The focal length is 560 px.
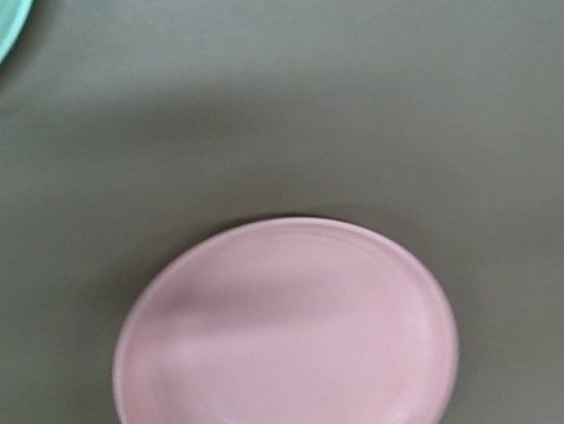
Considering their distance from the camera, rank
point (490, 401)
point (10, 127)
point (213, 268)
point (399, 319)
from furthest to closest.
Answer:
point (490, 401) → point (399, 319) → point (213, 268) → point (10, 127)

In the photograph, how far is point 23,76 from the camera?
27.0cm

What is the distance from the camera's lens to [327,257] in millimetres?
316

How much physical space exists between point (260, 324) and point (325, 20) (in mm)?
170

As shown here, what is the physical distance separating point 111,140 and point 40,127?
3.4 cm

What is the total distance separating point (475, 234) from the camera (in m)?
0.334

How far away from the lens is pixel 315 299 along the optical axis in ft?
1.068

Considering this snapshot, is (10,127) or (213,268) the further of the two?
(213,268)

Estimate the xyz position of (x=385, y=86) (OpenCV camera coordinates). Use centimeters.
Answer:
(5.5, -6.6, 29.9)

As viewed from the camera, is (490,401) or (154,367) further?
(490,401)

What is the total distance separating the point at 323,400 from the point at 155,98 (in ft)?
0.687

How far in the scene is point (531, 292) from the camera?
353 mm

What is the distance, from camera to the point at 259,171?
30.3 centimetres

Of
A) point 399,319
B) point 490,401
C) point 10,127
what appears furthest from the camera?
point 490,401

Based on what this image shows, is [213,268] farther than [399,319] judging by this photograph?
No

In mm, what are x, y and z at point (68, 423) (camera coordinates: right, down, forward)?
(-131, 129, 330)

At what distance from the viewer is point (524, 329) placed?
1.184 ft

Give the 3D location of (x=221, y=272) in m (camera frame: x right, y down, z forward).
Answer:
(-0.034, 0.034, 0.310)

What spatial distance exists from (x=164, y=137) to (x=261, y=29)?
73 millimetres

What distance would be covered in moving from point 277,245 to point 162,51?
0.382 ft

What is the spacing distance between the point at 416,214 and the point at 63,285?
0.204 metres

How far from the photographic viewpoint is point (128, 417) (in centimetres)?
30.5

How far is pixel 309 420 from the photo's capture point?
0.352 m
